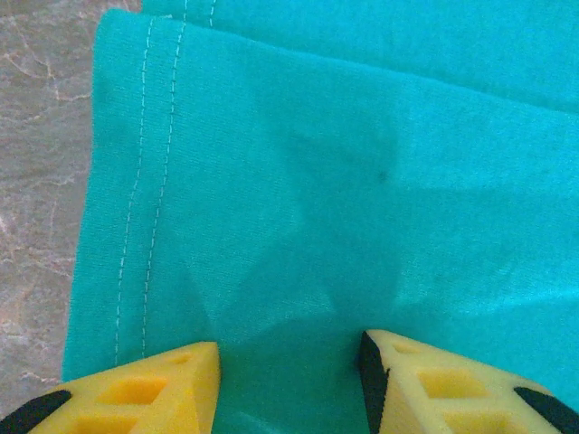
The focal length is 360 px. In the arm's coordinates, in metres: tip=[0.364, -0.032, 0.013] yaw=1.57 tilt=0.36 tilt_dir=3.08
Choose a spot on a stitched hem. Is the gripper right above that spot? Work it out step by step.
Stitched hem: at (137, 200)
Going straight down, the gripper lands at: (289, 346)
Offset right in the image ≈ -0.038 m
Offset up in the image ≈ 0.040 m
Image right, in the arm's axes = (cos(yaw), sin(yaw)) = (cos(1.57), sin(1.57)) = (0.001, 1.000)
Image up, in the arm's axes = (-sin(yaw), cos(yaw)) = (-1.000, 0.001)
Move = offset right × image right + offset up × image up = -0.038 × (0.001, 1.000) + 0.040 × (-1.000, 0.001) = (-0.040, -0.038) m
New position = tip + move = (0.364, -0.032) + (-0.040, -0.038) = (0.324, -0.070) m
Length of the move = √((-0.040)² + (-0.038)²) = 0.055 m
Lined up (within 0.02 m)? 0.055 ≥ 0.02, so no
